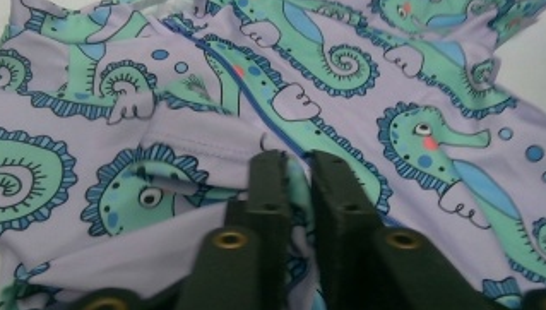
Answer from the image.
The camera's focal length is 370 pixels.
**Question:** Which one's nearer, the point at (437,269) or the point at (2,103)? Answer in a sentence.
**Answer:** Pretty sure it's the point at (437,269).

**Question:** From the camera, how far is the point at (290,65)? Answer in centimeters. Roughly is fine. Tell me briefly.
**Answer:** Roughly 20 cm from the viewpoint.

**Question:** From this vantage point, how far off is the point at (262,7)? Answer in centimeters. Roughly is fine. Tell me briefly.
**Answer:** Roughly 23 cm from the viewpoint.

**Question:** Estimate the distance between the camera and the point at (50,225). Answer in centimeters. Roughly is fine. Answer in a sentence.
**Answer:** That's 11 cm.

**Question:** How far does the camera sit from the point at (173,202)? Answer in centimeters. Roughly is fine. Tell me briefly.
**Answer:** 13 cm or so.

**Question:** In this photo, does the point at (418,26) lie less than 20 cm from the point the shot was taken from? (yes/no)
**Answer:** No

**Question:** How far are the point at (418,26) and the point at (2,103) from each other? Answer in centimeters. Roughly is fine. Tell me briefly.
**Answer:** Approximately 24 cm.

